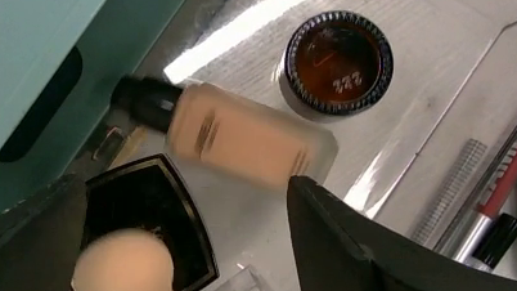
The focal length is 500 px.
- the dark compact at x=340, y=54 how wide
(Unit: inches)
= 1.8
